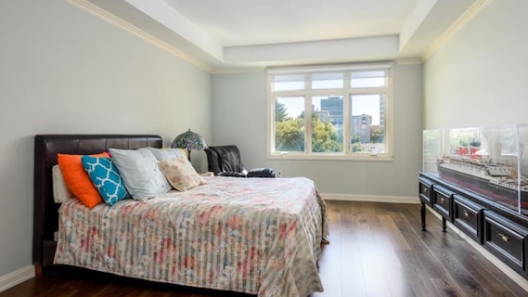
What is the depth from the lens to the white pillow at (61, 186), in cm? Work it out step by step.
Opposite edges: (52, 166), (68, 200)
True size across the line of sight ≈ 30.3 cm
Size in the image = √((68 - 52)² + (200 - 166)²) = 38 px
Focal length ≈ 260 px
Depth = focal length · true size / size in the image = 260 · 30.3 / 38 = 207.3 cm
